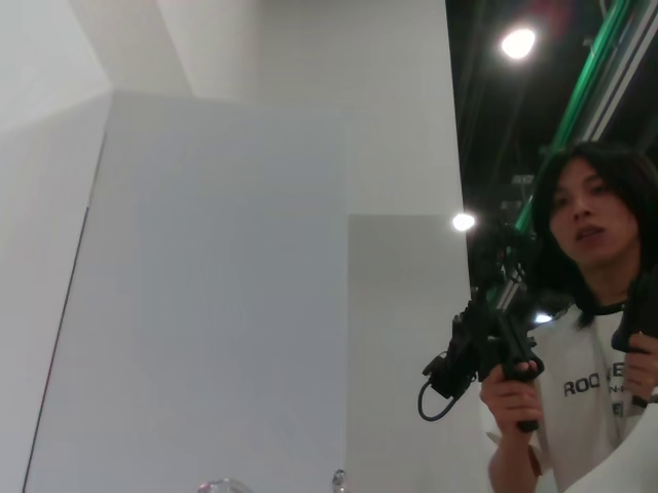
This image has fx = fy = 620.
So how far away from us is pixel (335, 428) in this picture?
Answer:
2.7 ft, roughly.
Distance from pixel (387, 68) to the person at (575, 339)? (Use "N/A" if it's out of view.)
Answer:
About 5.3 ft.
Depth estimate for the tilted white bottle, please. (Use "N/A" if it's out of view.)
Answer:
N/A
